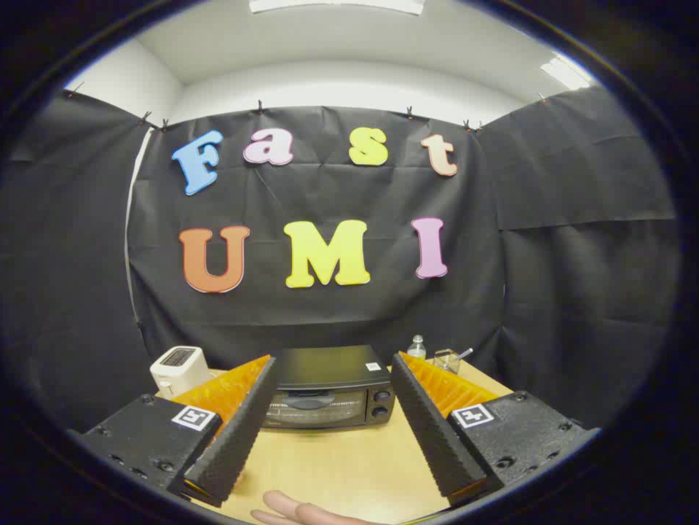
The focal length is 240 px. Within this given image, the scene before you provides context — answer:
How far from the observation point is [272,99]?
0.963 m

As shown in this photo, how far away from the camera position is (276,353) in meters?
0.579

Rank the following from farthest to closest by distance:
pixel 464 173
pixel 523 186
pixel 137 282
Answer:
pixel 464 173 → pixel 523 186 → pixel 137 282

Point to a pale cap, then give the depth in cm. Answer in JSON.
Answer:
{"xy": [418, 339], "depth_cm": 64.7}

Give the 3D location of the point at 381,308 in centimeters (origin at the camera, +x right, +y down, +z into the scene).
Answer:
(13.5, 21.8, 94.4)

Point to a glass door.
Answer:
(334, 410)

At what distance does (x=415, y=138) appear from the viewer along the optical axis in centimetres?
110.1

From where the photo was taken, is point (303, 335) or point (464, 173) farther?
point (464, 173)

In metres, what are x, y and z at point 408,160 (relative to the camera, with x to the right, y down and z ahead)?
(0.311, -0.601, 1.070)

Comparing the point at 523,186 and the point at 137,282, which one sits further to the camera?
the point at 523,186

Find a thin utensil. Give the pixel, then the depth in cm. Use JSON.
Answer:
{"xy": [466, 353], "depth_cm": 63.6}

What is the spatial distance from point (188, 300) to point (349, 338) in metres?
0.699

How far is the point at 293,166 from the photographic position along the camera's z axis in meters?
0.963

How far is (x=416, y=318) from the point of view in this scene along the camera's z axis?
3.186ft

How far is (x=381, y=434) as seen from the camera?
0.414 m

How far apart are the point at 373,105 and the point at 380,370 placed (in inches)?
57.84

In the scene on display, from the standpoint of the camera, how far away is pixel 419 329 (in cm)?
96.8

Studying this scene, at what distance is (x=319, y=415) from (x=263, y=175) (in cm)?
103.9

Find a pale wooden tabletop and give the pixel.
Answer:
[336, 459]

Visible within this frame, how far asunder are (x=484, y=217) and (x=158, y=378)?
151.5cm

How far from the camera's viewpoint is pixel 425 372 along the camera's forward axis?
0.113m
